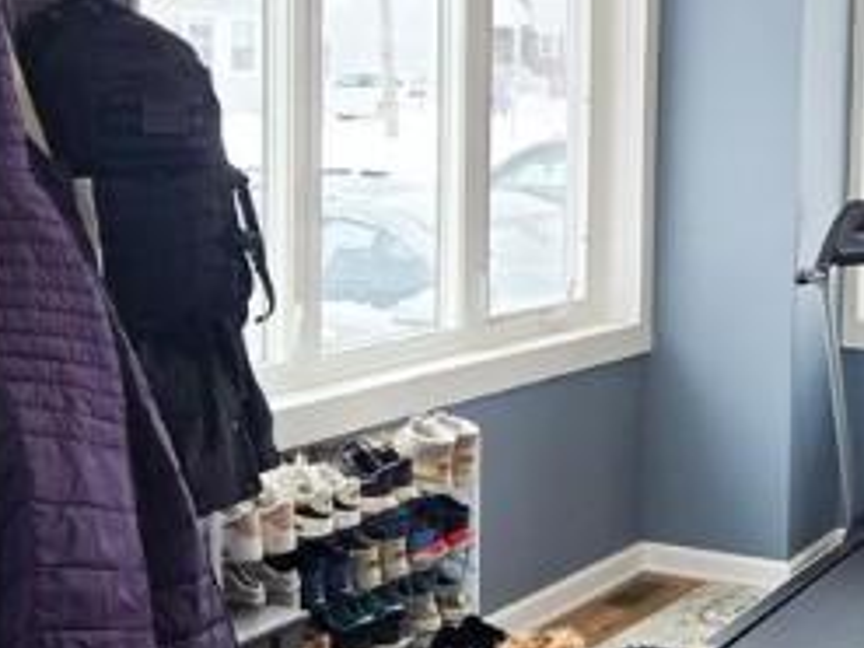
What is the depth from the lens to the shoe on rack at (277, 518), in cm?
331.1
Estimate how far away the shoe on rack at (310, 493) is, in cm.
345.4
